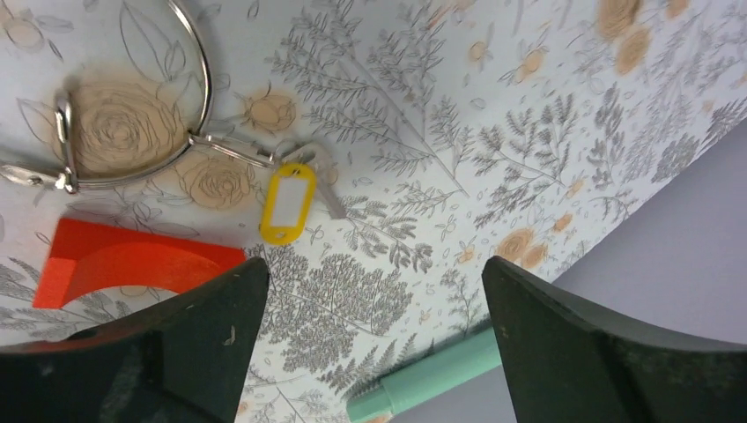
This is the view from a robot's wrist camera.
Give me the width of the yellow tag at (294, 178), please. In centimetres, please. ~2.2 centimetres
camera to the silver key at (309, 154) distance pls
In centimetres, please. ~18.1 centimetres
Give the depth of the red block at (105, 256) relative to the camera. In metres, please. ~0.149 metres
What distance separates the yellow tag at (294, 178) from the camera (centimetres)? ~18.1 centimetres
